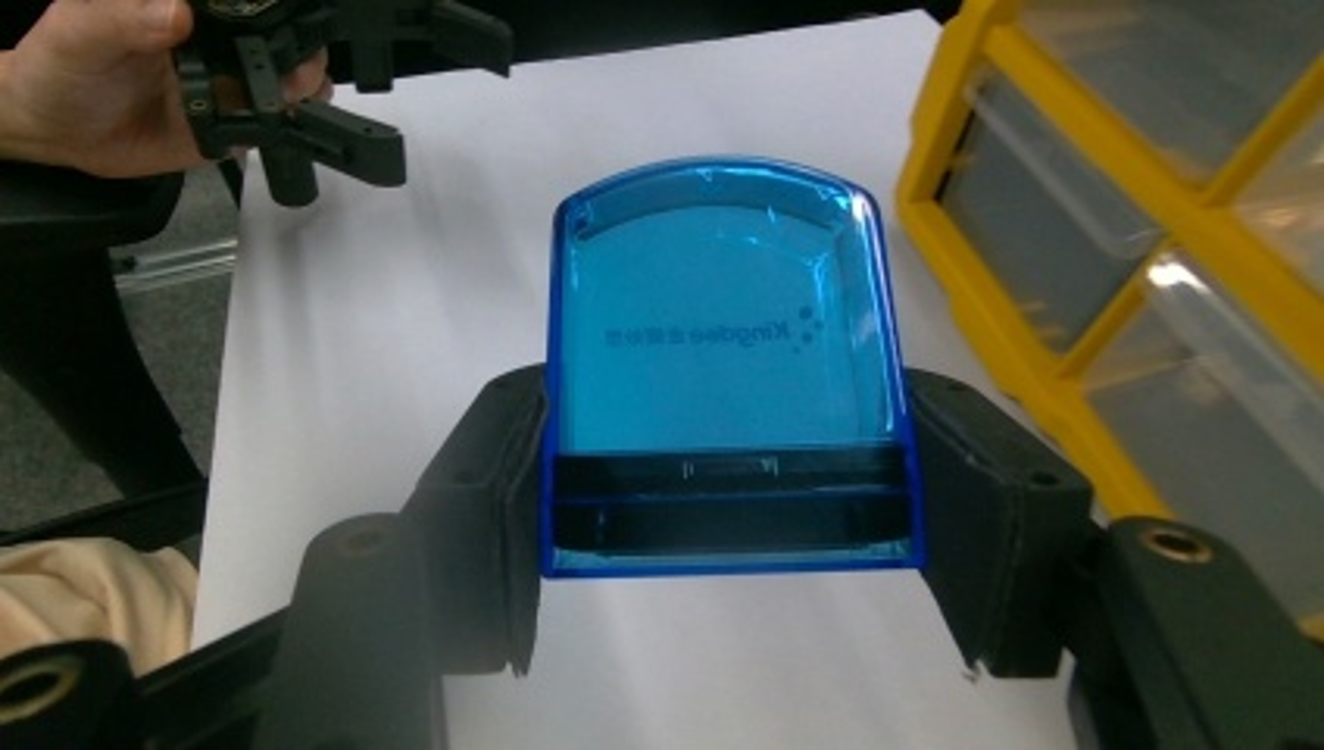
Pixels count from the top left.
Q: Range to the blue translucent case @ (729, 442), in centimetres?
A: 8.1 cm.
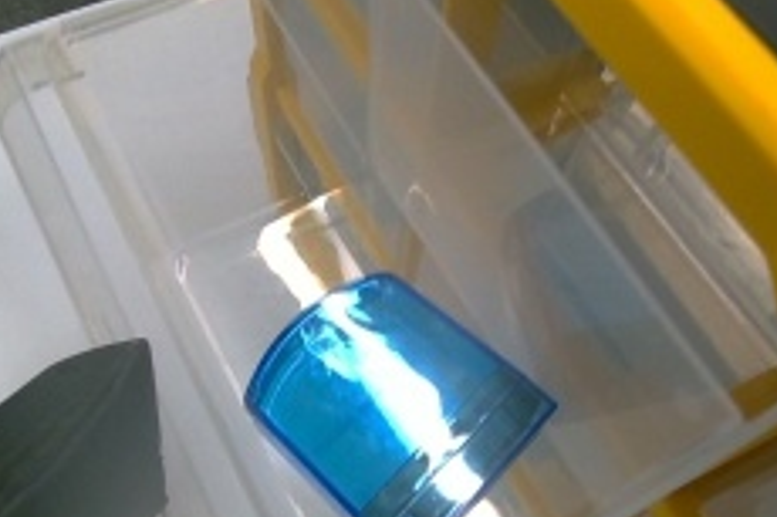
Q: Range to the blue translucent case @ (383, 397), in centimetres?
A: 16.8 cm.
